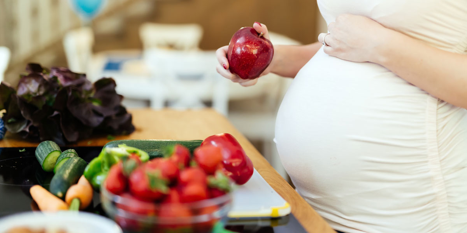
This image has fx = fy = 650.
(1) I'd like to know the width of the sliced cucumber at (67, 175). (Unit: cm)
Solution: 3.2 centimetres.
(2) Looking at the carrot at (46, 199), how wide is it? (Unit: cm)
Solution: 2.7 centimetres.
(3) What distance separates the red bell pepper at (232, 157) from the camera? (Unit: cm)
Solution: 96.3 centimetres.
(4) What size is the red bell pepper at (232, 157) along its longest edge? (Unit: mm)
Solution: 84 millimetres.
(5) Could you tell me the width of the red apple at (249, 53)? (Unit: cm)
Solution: 8.5 centimetres.
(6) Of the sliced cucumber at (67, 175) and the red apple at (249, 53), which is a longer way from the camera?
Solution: The red apple.
